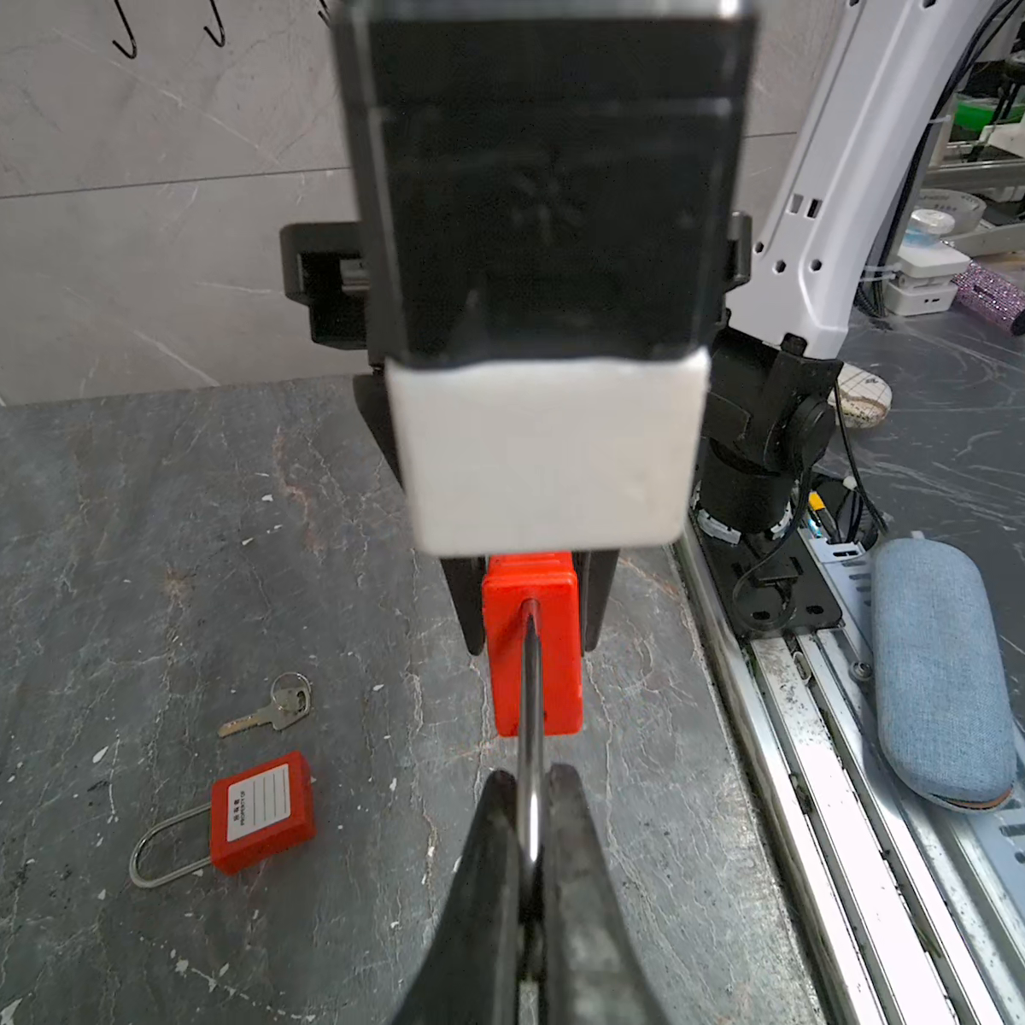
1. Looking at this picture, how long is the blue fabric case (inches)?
Around 6.2 inches
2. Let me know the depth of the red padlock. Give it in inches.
Around 4.4 inches
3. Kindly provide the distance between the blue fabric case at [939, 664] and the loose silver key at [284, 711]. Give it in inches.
Around 14.8 inches
